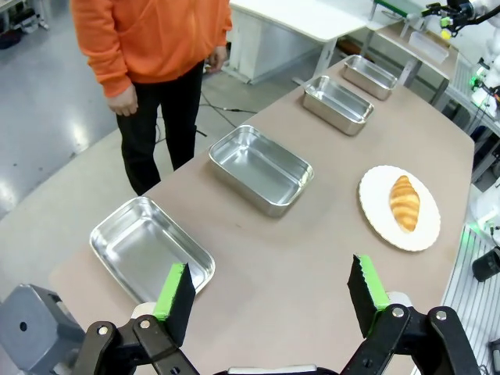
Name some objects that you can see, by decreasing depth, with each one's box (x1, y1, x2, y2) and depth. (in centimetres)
clear plastic container: [409, 31, 449, 63]; 125.1 cm
white table: [230, 0, 368, 75]; 118.9 cm
silver metal tray: [342, 55, 398, 100]; 89.3 cm
silver metal tray: [303, 76, 373, 135]; 74.8 cm
white plate: [359, 166, 441, 252]; 59.0 cm
silver metal tray: [209, 125, 313, 216]; 56.0 cm
croissant: [390, 175, 420, 232]; 54.9 cm
silver metal tray: [90, 197, 215, 302]; 44.3 cm
white table: [51, 87, 473, 374]; 44.2 cm

